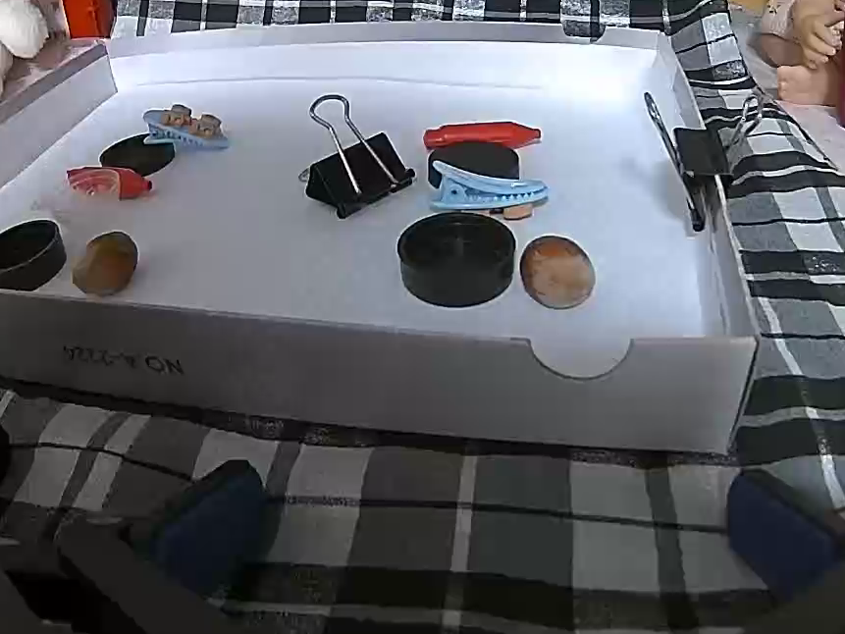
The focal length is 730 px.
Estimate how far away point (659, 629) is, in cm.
13.2
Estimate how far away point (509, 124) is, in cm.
29.0
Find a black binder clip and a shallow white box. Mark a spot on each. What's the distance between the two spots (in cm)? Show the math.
Black binder clip: pixel (360, 173), depth ≈ 25.3 cm
Shallow white box: pixel (327, 345), depth ≈ 15.5 cm
Difference in the image plane ≈ 5.6 cm
Depth difference = 25.3 - 15.5 = 9.8 cm
Distance = √(difference in the image plane² + depth difference²) = √(5.6² + 9.8²) = 11.3 cm
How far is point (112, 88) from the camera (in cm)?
36.1
